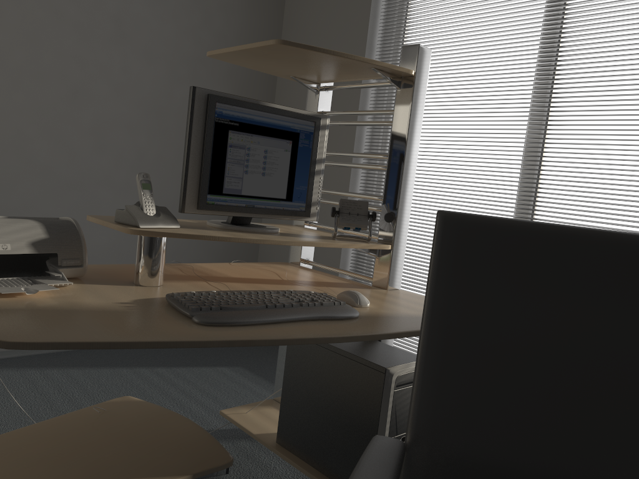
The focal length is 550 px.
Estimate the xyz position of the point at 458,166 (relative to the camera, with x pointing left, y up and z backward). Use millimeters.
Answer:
(-735, 383, -2917)

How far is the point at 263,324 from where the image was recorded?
1276mm

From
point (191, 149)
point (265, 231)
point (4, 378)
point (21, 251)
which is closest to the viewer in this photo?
point (21, 251)

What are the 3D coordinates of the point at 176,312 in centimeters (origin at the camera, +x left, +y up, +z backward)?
(33, -17, -129)

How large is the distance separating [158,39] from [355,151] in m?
1.30

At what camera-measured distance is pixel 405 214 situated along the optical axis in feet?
6.29

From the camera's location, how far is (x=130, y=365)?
9.66ft

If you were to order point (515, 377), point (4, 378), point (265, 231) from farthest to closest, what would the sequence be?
point (4, 378), point (265, 231), point (515, 377)

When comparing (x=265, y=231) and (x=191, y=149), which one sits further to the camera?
(x=265, y=231)

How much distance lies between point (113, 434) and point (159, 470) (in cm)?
25

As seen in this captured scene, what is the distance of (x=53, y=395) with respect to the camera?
8.10 ft

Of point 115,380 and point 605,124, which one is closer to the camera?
point 605,124

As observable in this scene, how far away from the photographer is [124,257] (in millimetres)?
3217

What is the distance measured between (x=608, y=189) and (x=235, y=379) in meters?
1.99

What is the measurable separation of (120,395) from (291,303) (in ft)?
4.98

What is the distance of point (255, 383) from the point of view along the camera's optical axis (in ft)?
9.46

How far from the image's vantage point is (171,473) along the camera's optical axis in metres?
1.43

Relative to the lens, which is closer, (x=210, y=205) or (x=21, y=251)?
(x=21, y=251)

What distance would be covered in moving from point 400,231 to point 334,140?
1550 mm

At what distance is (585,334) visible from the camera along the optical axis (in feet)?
2.61

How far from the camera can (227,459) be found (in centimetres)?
154

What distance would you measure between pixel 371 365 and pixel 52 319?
898mm

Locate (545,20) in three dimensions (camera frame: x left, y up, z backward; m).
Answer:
(-1.01, 0.97, -2.46)
